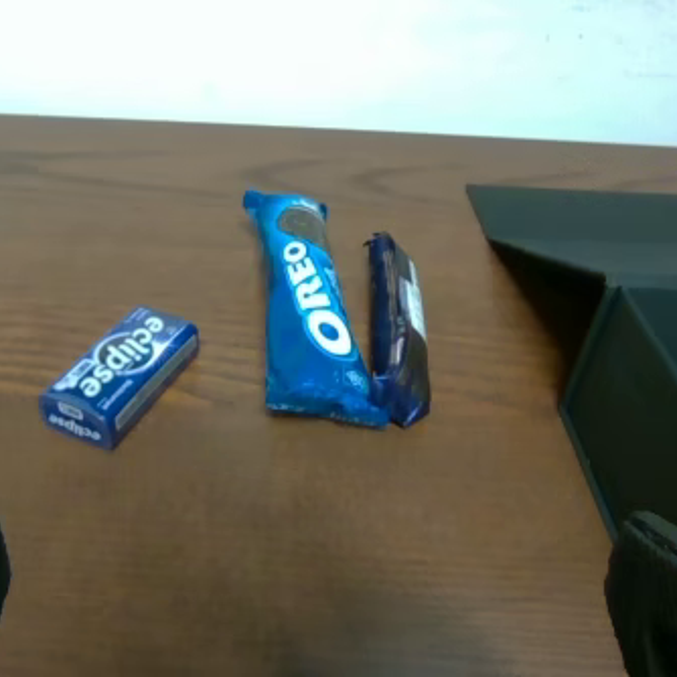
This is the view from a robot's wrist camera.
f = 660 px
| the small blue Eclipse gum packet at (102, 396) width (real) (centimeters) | 3.9 |
